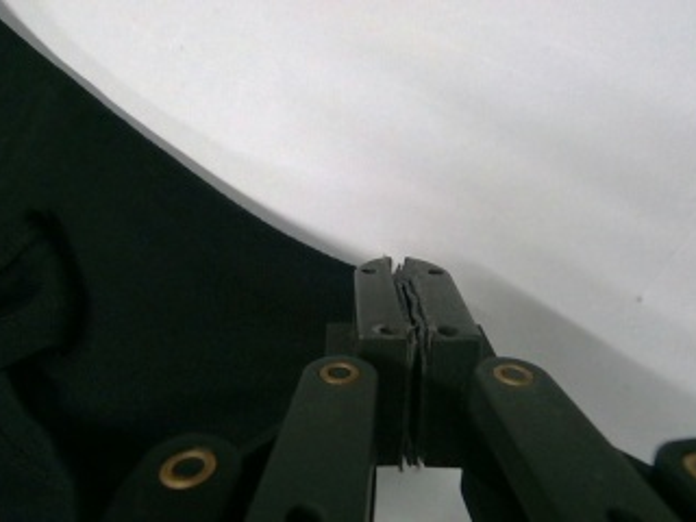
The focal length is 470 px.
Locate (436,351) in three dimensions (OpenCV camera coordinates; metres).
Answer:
(0.014, 0.015, 0.076)

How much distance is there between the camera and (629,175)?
5.02 inches

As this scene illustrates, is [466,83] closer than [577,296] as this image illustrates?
No

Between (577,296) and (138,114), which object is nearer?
(577,296)

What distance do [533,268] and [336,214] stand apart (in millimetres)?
60

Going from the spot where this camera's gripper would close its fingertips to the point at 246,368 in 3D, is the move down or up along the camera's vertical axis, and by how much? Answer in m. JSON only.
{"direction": "down", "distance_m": 0.026}

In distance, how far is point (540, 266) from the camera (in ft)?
0.41

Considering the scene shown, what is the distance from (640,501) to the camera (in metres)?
0.05

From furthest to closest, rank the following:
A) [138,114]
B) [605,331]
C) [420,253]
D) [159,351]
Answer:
[138,114]
[159,351]
[420,253]
[605,331]

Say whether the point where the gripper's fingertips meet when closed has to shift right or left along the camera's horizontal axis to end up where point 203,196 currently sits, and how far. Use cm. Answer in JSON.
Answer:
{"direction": "left", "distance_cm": 6.0}

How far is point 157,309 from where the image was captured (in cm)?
16.5

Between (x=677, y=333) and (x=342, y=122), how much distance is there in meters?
0.11

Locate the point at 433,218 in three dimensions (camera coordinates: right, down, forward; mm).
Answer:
(25, -12, 139)

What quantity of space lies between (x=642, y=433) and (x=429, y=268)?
61 mm

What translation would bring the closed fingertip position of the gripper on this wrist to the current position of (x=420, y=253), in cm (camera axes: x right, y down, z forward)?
(1.2, -0.9, 2.4)

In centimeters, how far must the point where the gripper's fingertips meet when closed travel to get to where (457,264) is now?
2.9

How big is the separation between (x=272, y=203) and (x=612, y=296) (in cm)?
10.2

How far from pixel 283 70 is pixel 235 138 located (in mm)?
31

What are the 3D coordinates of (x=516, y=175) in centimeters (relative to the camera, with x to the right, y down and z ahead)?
(4.9, -2.5, 13.6)

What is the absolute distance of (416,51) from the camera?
0.16 meters

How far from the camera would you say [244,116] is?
17.1 centimetres

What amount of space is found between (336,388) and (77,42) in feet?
0.74

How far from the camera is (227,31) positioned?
190mm

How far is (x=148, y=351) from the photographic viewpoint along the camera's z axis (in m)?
0.16

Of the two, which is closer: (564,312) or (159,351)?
(564,312)

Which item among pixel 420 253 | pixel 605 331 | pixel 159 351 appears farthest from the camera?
pixel 159 351

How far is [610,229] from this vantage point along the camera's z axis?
124mm
